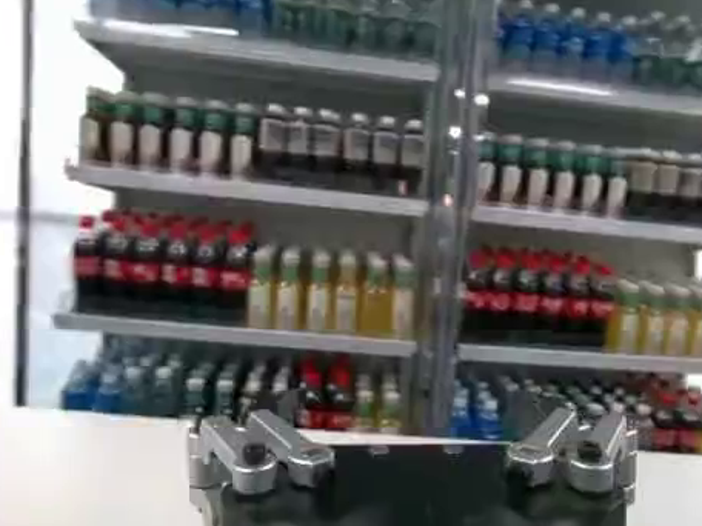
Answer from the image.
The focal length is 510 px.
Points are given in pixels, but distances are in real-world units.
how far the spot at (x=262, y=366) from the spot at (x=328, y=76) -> 0.80 m
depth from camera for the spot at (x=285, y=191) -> 1.25 m
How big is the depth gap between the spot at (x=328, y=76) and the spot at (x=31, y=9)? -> 0.22 m
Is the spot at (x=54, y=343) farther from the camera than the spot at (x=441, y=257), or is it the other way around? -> The spot at (x=54, y=343)
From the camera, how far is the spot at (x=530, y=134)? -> 1.54 m
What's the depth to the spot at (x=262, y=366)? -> 1.42 m
